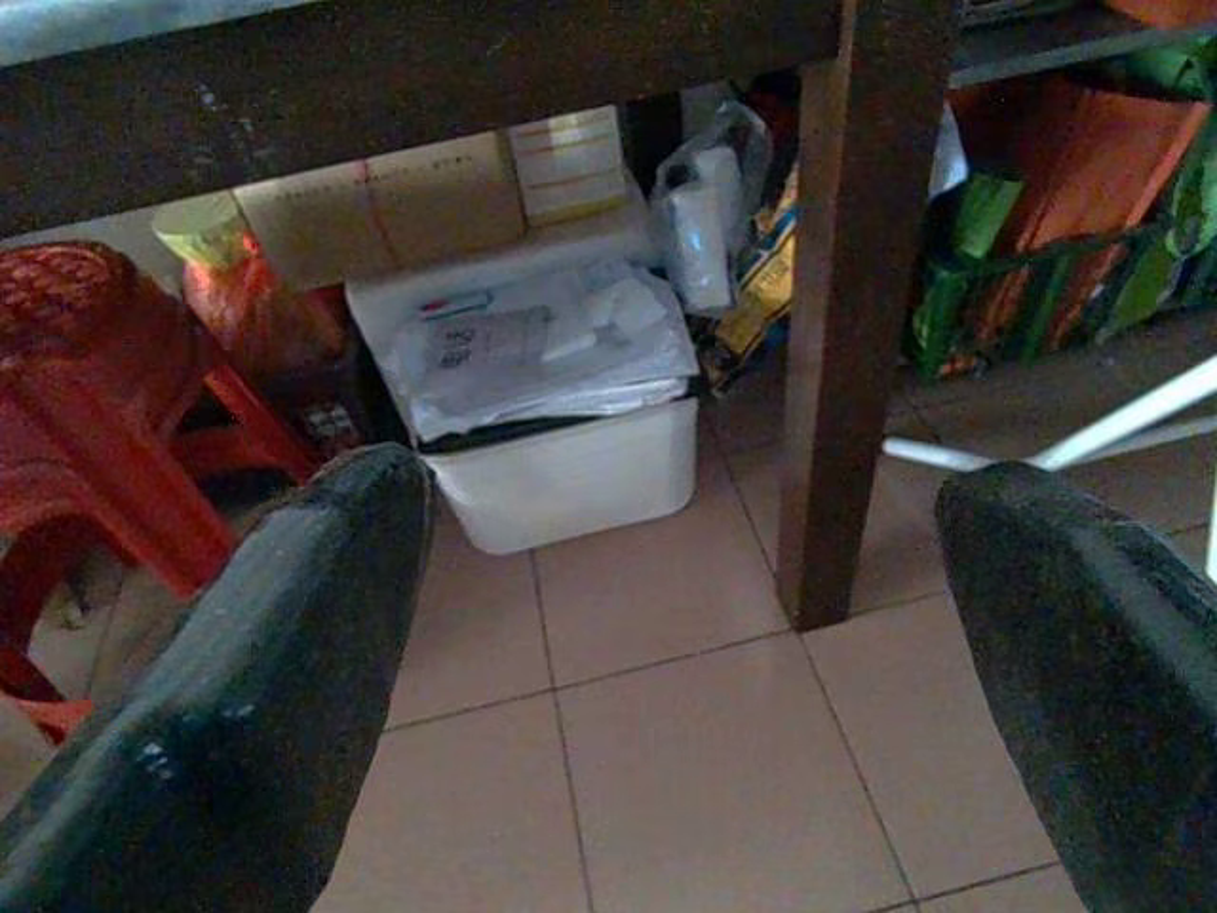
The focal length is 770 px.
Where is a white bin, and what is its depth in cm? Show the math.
Position in the image: (554, 447)
Opposite edges: (448, 507), (694, 456)
Apparent size = sqrt((694 - 448)^2 + (507 - 456)^2) = 251 px
Physical size: about 29.9 cm
Distance from the camera = focal length * physical size / apparent size = 770 * 29.9 / 251 = 91.7 cm
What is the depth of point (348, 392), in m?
1.049
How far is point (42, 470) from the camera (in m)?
0.598
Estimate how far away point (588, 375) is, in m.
0.816
